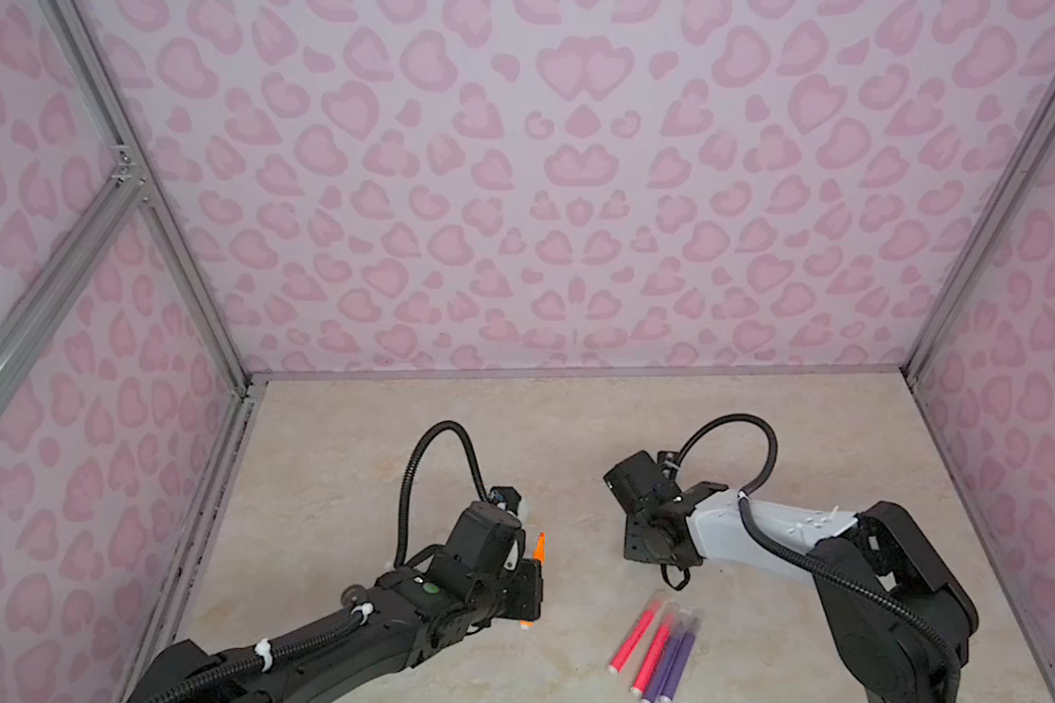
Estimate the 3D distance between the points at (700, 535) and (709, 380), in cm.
56.4
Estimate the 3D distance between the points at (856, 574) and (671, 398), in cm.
68.8
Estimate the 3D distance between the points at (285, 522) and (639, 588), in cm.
52.6
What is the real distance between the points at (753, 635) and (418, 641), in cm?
51.1
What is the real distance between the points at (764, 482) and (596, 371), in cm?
56.6
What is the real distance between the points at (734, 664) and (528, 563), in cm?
32.5
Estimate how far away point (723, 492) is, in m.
0.733
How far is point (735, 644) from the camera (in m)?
0.927
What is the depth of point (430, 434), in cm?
69.7
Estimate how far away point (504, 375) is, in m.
1.247
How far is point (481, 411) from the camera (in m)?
1.184
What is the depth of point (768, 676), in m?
0.894
